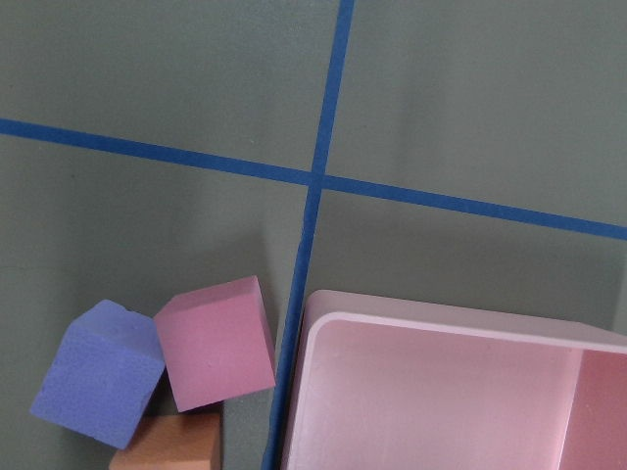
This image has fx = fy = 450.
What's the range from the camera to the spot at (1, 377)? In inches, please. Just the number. 12.3
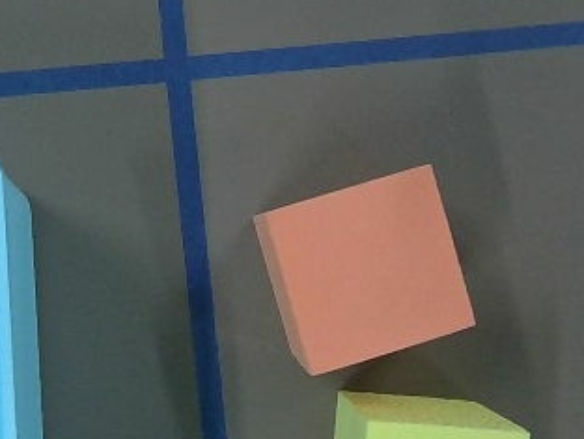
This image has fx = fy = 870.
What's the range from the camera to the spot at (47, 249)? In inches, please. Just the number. 13.9
